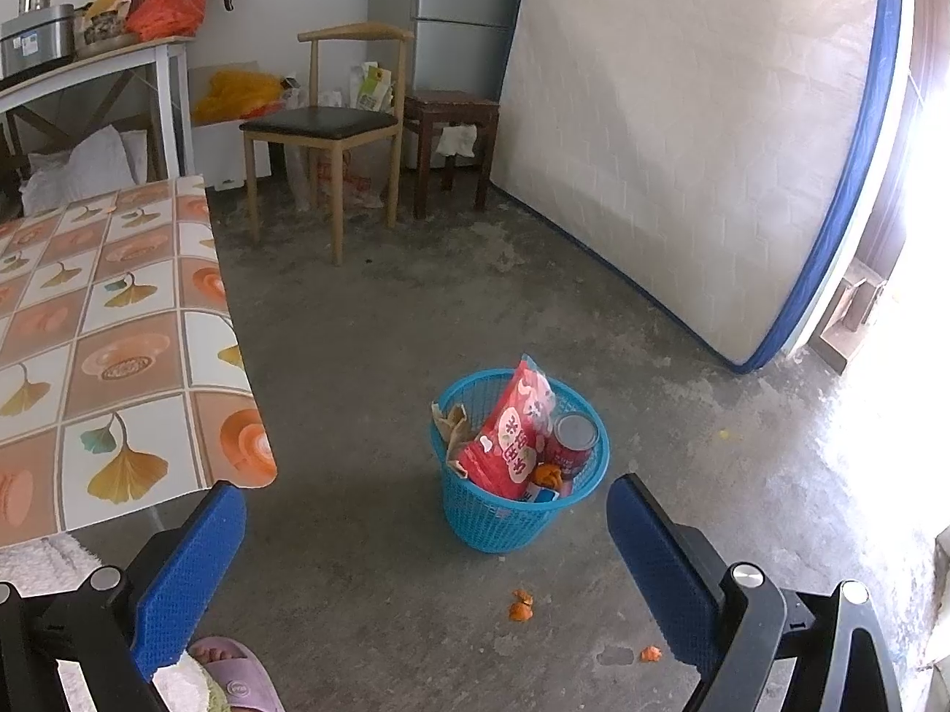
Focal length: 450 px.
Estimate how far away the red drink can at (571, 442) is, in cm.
62.1
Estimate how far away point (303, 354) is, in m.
1.020
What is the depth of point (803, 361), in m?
1.158
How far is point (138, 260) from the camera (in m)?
0.388
